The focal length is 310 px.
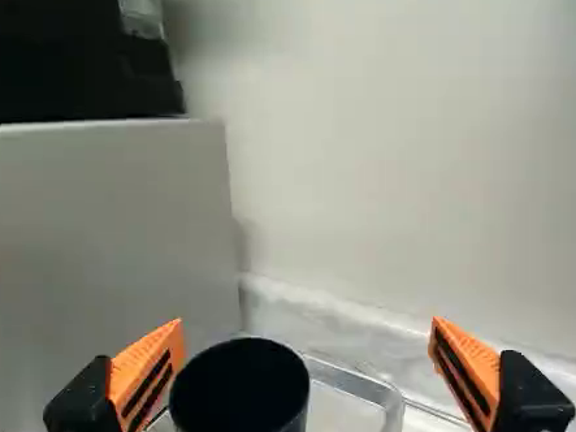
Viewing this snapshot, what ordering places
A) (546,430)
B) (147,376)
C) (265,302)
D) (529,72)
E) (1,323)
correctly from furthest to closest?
(265,302), (529,72), (1,323), (147,376), (546,430)

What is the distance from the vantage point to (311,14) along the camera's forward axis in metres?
0.350

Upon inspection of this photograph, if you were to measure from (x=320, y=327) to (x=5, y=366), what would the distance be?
0.318 meters

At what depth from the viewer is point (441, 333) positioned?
15.5 centimetres

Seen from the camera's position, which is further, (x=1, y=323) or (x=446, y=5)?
(x=446, y=5)

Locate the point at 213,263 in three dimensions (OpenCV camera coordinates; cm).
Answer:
(-8.6, 5.6, 36.3)

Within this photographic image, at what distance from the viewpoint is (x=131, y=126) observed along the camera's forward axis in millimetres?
262

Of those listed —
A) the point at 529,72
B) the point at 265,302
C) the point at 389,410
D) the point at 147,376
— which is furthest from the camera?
the point at 265,302

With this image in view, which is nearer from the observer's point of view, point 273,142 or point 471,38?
point 471,38

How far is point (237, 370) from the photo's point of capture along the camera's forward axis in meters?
0.224

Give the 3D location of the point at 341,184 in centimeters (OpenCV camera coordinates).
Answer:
(6.4, -3.7, 37.8)

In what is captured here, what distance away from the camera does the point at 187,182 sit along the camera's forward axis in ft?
1.036

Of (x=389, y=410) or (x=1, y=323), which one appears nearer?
(x=1, y=323)

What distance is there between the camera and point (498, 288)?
12.46 inches

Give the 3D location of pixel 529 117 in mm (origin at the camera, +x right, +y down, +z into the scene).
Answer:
(215, -87, 276)

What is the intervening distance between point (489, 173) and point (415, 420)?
28.6cm

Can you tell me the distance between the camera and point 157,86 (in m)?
0.317

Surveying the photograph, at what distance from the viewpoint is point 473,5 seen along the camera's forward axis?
28.0 centimetres

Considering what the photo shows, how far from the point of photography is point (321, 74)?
0.359 meters

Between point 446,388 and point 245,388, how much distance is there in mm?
264

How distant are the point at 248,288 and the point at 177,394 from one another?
280 millimetres

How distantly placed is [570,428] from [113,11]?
584mm

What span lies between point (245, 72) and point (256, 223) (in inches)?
7.50
